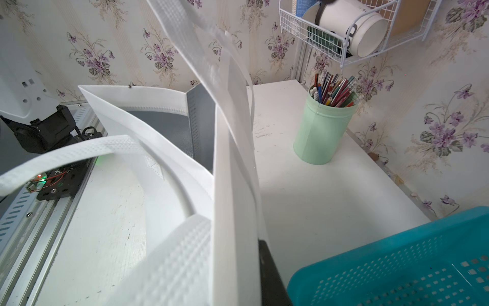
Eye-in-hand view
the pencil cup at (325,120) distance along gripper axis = 27.9cm
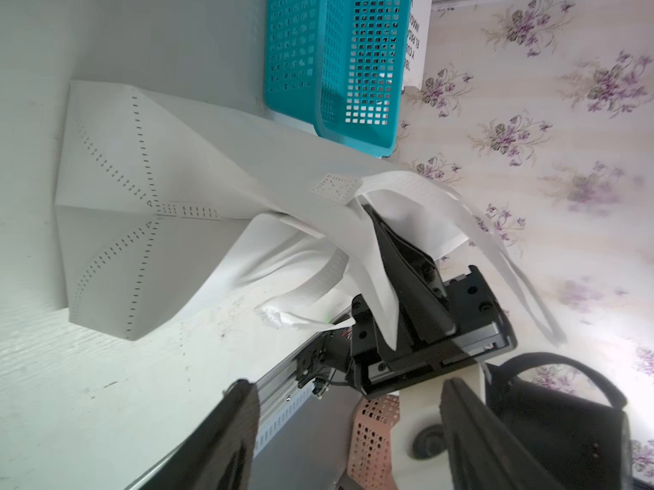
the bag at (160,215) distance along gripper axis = 11.6cm
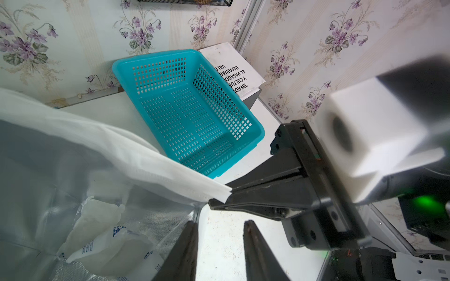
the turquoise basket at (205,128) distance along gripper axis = 39.7cm
